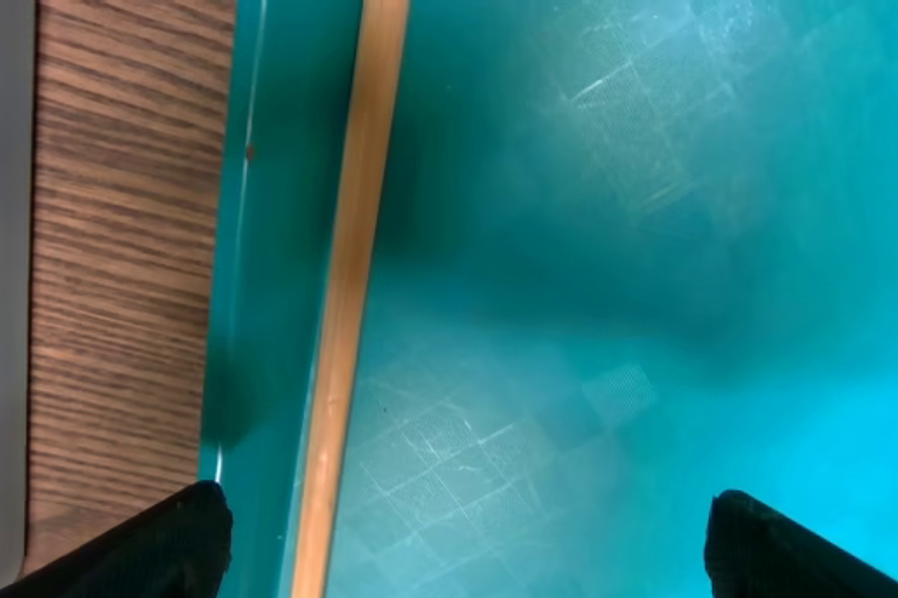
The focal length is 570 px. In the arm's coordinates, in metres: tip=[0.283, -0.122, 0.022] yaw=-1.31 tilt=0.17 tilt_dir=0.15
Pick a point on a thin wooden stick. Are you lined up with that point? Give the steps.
Thin wooden stick: at (339, 313)
Spot straight below the gripper: (464, 427)
Gap right in the image ≈ -0.026 m
Gap up in the image ≈ 0.027 m
Image right, in the arm's axes = (cos(yaw), sin(yaw)) = (cos(-1.31), sin(-1.31)) = (0.258, -0.966)
Image up, in the arm's axes = (-sin(yaw), cos(yaw)) = (0.966, 0.258)
Move = gap right * image right + gap up * image up = -0.026 * (0.258, -0.966) + 0.027 * (0.966, 0.258) = (0.019, 0.032) m
Target = tip + move = (0.283, -0.122) + (0.019, 0.032) = (0.302, -0.090) m
Distance to move = sqrt(0.019^2 + 0.032^2) = 0.037 m
Lined up (within 0.02 m)? 0.037 >= 0.02, so no
